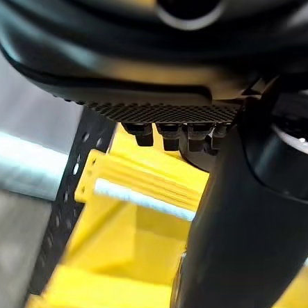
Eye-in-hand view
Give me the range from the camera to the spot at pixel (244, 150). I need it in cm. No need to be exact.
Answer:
6
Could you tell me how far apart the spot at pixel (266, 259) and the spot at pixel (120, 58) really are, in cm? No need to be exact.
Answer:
7
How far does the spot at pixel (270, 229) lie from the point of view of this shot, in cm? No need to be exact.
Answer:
6
